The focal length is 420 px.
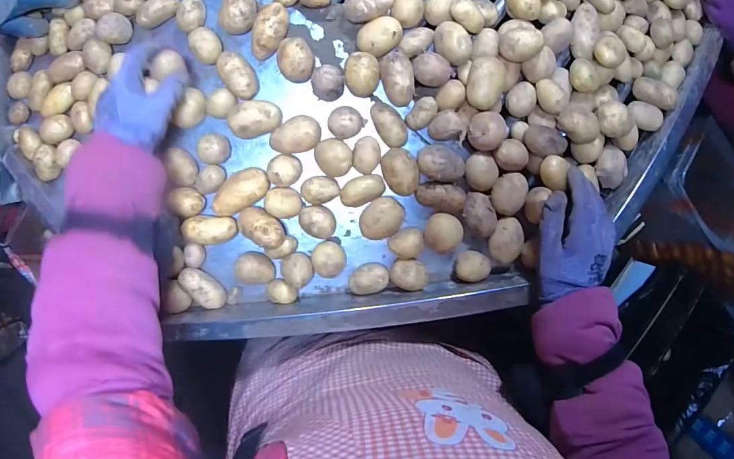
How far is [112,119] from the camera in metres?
0.31

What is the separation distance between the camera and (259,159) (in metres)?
0.45

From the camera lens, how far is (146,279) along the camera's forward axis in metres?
0.29

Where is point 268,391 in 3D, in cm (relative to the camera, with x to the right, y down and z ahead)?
(-10.8, 18.9, 44.4)

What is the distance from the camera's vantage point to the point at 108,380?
0.735 feet

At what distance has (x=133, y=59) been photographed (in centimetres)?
32.0

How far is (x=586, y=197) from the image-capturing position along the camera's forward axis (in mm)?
372

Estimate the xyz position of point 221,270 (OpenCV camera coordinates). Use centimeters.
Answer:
(-16.9, 4.9, 46.4)

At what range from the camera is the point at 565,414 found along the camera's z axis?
13.29 inches

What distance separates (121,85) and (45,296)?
0.20 m

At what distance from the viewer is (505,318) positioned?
78.2 centimetres

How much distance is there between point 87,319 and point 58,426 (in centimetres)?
8.2

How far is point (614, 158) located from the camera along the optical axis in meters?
0.42

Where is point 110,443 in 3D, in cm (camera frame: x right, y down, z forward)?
(-13.9, 12.4, 17.8)

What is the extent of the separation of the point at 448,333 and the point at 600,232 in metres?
0.39

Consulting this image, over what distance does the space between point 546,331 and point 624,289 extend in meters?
0.67
